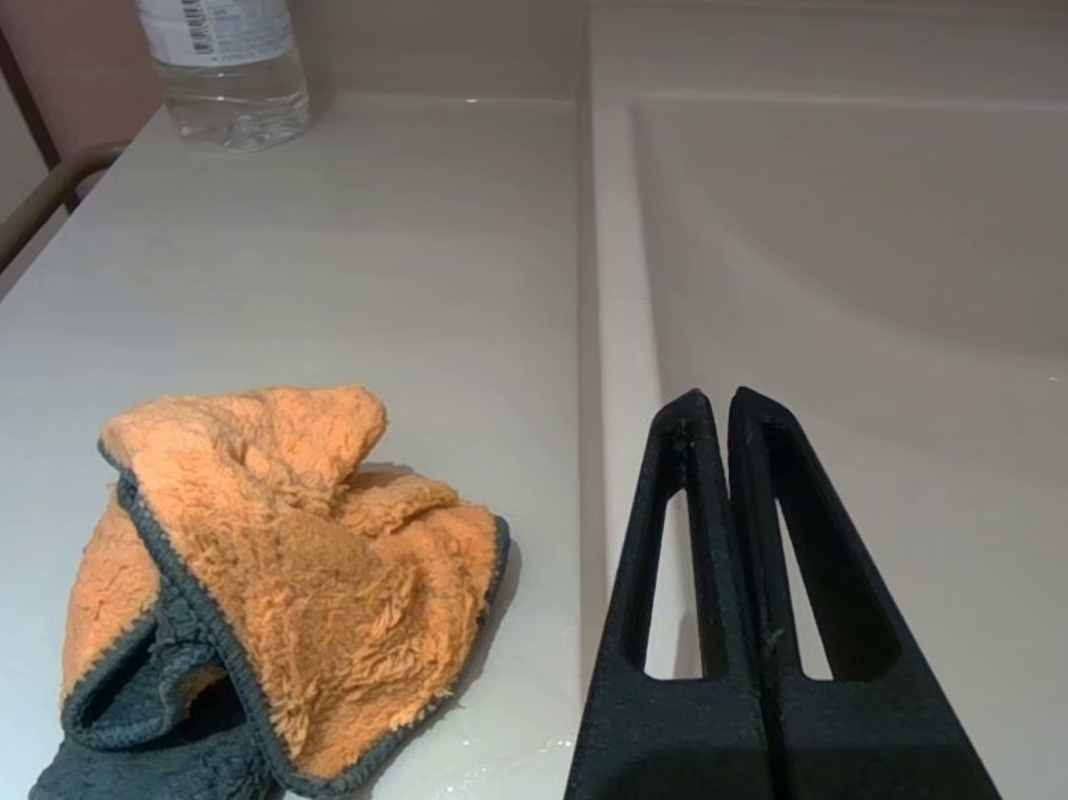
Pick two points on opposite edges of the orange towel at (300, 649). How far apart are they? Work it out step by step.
Real size ~ 8.7 cm
Endpoints: (68, 604), (458, 681)
Size in the image = sqrt((458 - 68)**2 + (681 - 604)**2) = 398 px
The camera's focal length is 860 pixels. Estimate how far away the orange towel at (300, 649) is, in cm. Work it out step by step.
Depth = focal length * real size / size in the image = 860 * 8.7 / 398 = 18.8 cm
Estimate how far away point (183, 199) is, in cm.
39.6
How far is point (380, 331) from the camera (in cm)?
33.0
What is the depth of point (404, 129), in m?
0.46
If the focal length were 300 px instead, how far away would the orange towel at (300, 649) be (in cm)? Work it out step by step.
Depth = focal length * real size / size in the image = 300 * 8.7 / 398 = 6.6 cm
